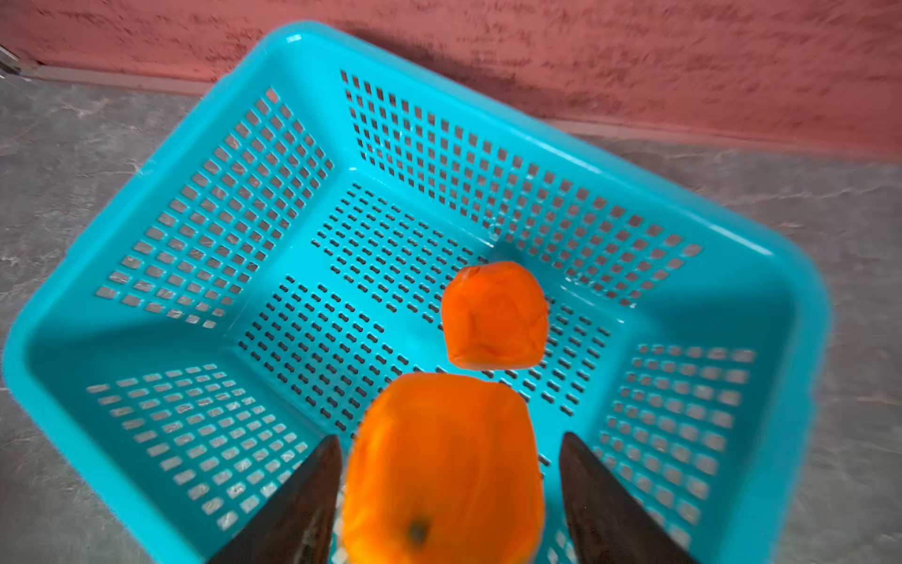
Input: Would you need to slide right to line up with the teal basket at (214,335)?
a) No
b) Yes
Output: a)
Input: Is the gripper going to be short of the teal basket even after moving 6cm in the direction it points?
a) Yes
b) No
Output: a)
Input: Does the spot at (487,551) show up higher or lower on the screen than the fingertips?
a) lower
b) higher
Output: a)
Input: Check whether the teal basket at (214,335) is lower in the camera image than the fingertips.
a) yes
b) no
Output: b)
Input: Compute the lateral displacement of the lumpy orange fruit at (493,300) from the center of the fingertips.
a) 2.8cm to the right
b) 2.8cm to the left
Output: a)
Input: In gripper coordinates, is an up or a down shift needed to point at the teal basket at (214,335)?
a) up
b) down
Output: b)
